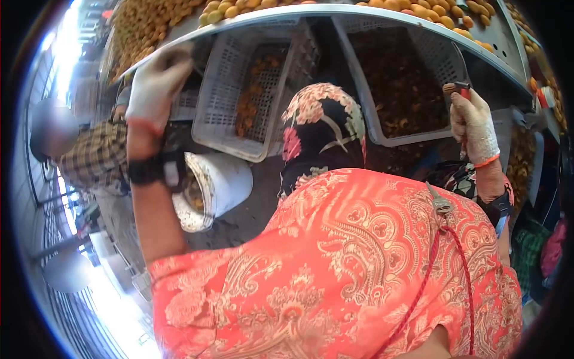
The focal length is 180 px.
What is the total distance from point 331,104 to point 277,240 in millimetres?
210

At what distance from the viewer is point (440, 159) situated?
0.556 metres

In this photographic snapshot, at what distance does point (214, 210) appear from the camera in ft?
2.029

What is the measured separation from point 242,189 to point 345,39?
720 millimetres

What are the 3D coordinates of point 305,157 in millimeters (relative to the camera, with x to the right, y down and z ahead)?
(20, -32, 304)

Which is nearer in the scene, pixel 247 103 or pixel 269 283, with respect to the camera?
pixel 269 283

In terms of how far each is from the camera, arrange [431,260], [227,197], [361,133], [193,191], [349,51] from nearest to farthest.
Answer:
[431,260], [361,133], [349,51], [227,197], [193,191]

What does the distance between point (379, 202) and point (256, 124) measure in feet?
2.495

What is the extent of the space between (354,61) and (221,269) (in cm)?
51.9

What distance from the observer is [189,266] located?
17.5cm

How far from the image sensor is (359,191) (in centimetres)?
17.5

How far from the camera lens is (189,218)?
0.717 meters

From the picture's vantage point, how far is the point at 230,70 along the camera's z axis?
2.201ft

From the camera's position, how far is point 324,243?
150 millimetres

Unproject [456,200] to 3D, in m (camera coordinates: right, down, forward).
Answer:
(0.197, 0.029, 0.154)

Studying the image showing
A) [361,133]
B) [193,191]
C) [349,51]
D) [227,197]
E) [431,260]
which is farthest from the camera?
[193,191]

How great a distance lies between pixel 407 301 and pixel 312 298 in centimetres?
7.7

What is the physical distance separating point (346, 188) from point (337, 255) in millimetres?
73

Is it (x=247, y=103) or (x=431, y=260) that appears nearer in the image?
(x=431, y=260)

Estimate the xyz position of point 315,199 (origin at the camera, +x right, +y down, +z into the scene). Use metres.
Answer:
(0.024, 0.024, 0.194)

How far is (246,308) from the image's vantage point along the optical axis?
115mm

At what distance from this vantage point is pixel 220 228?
108.9 centimetres

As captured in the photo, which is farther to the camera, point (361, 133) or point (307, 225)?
point (361, 133)
